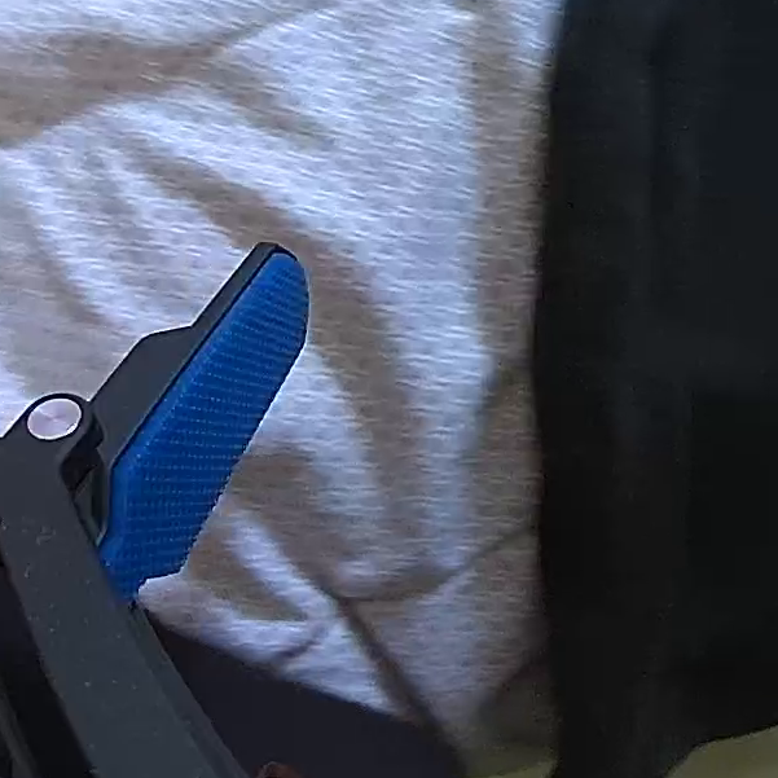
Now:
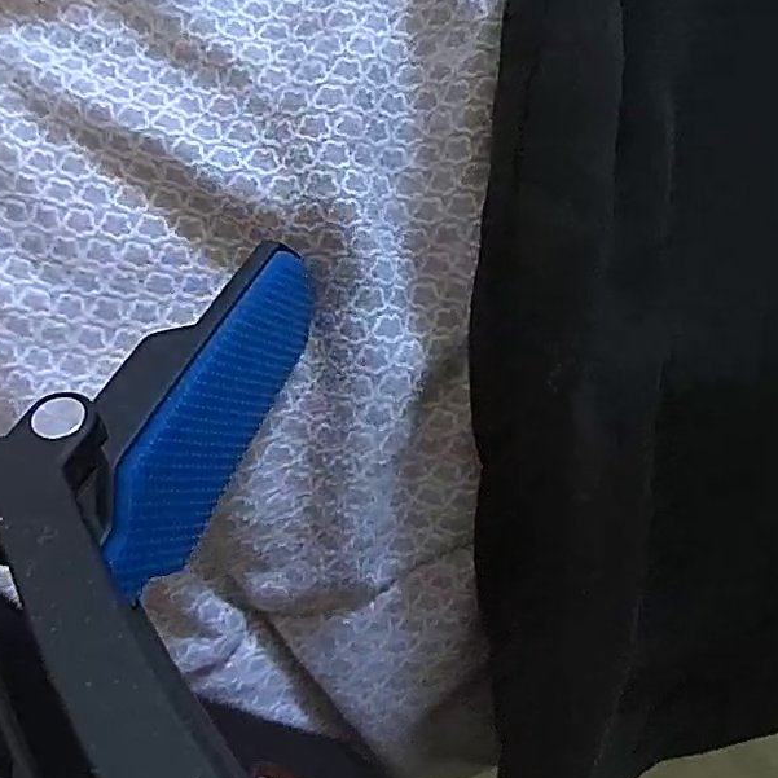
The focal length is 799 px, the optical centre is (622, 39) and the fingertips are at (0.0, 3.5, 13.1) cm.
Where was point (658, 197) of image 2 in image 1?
[684, 229]
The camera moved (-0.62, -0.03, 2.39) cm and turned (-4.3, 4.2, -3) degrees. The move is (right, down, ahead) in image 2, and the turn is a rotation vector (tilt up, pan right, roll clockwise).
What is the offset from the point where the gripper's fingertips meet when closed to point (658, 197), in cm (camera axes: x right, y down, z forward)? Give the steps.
In image 1: (684, 229)
Lens distortion: small
With the camera's turn undone = (684, 229) rotated by (4.3, -4.2, 3) degrees = (617, 168)
Disparity in x = 617 - 658 = -41 px
Pixels from centre = 617 - 622 = -5 px
Depth = (focal length × move right - pixels from centre × move ahead) / disparity = (799 × (-0.62) - (-5) × 2.39) / (-41) = (-495.38 - (-11.95)) / (-41) = -483.43 / (-41) = 11.8 cm
Right of the camera = (x - centre x) × depth / focal length = (658 - 622) × 11.8 / 799 = 0.5 cm
Down from the camera = (y - centre y) × depth / focal length = (197 - 39) × 11.8 / 799 = 2.3 cm
Offset = (right, down, depth) - fingertips = (0.5, 2.3, 11.8) - (0.0, 3.5, 13.1) = (0.5, -1.2, -1.3) cm
If I closed now, would that point be between the fingertips? maybe
